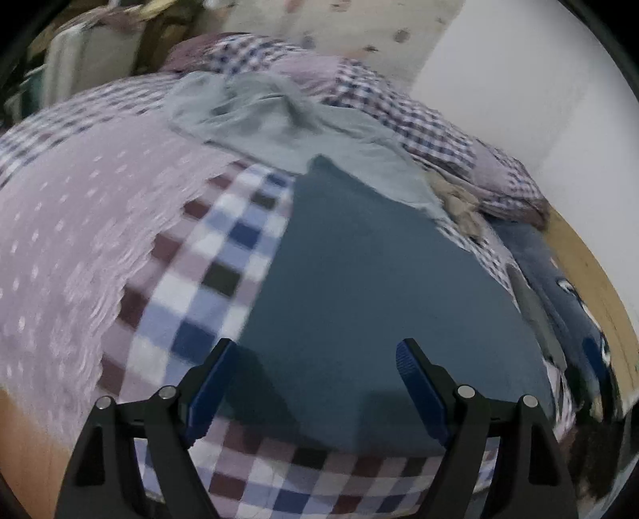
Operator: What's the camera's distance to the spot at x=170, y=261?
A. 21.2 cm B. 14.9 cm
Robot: B
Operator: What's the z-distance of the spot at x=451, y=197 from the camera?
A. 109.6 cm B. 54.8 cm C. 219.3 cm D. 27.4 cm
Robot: B
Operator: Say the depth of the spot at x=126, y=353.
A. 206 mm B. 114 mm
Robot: B
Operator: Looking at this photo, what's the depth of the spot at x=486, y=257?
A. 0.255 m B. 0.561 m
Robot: B
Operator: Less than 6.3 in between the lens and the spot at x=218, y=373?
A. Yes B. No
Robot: A
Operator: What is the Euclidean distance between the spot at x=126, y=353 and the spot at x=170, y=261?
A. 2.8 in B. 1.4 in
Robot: A
